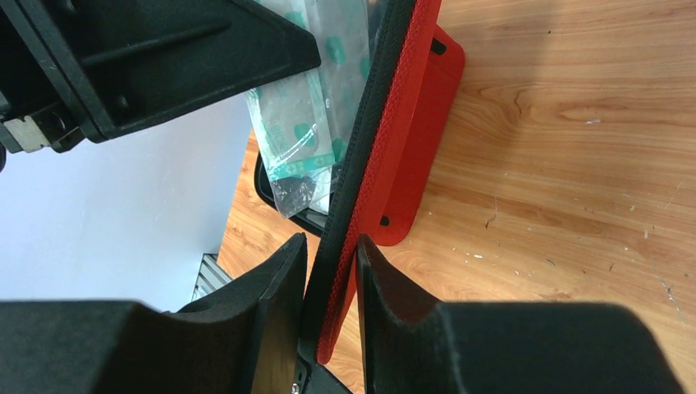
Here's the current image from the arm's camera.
Query: depth from camera for pixel x=244, y=78
I need it in centimetres. Answer in JSON.
Result: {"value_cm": 13.2}
Query: how far away is pixel x=219, y=281 from the camera in this shot
I need it in centimetres. Answer in JSON.
Result: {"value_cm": 70.4}
Query: Which is nearer to us in this shot, pixel x=605, y=138 or pixel x=57, y=176? Answer in JSON.
Result: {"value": "pixel x=605, y=138"}
